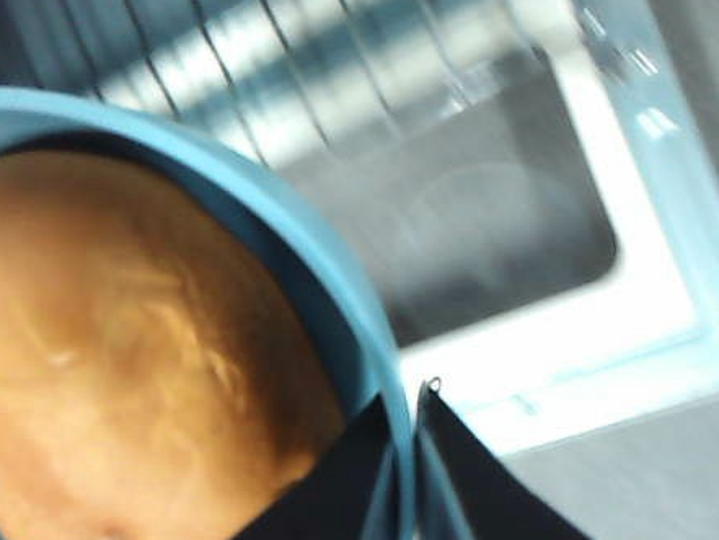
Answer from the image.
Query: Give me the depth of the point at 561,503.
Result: It's roughly 303 mm from the lens.
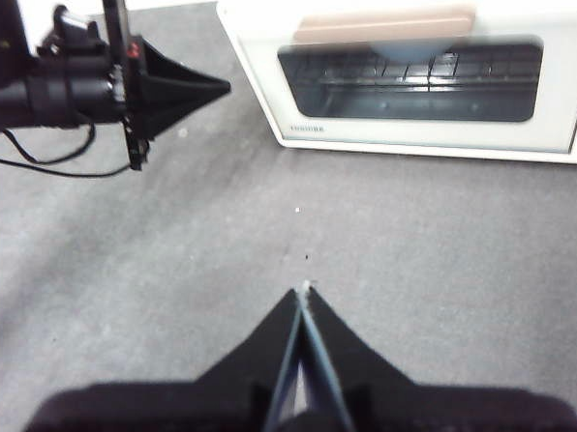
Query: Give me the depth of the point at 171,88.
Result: It's roughly 367 mm from the lens.
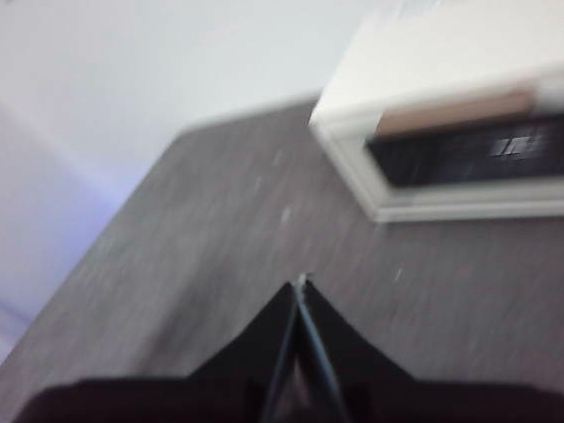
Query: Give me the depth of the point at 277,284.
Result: It's roughly 620 mm from the lens.
